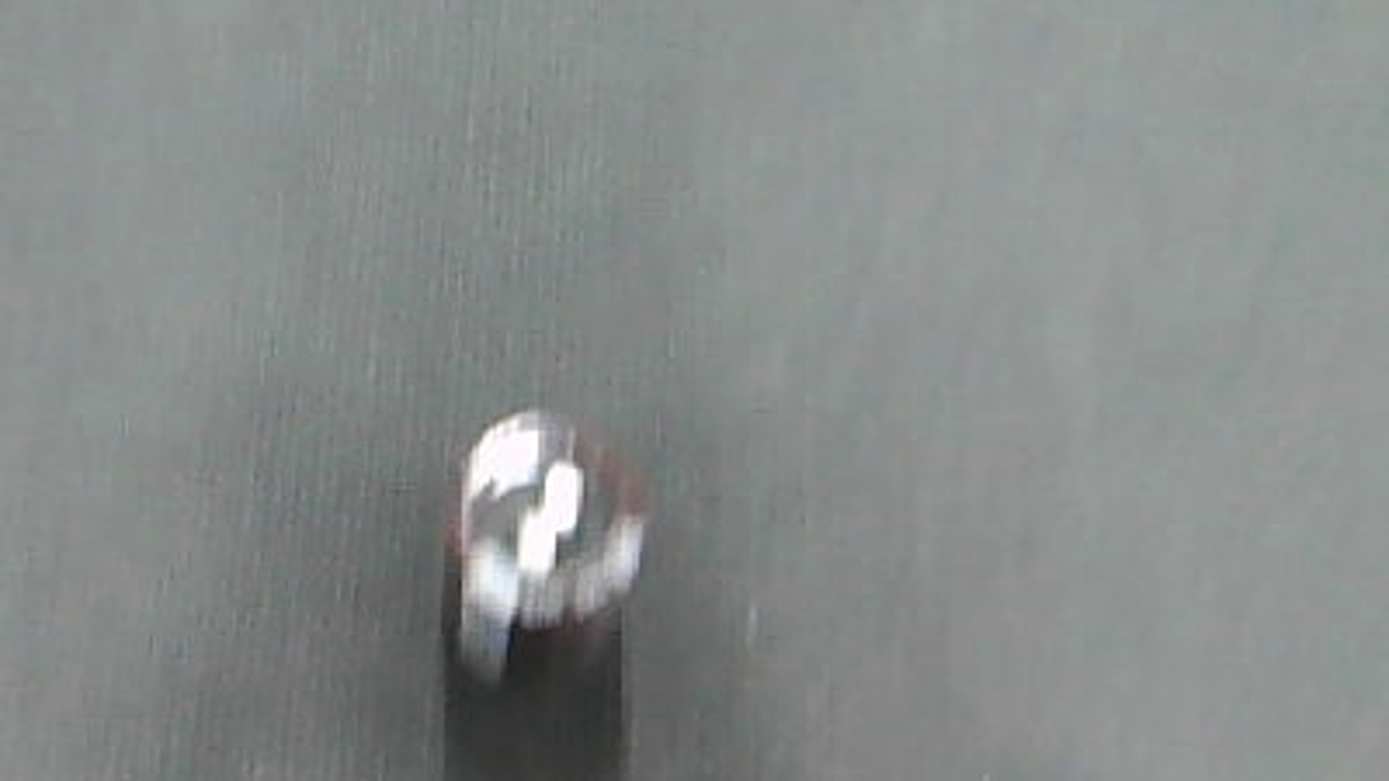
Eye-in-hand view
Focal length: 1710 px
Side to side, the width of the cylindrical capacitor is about 1.1 in.
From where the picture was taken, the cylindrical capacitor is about 9.9 in away.
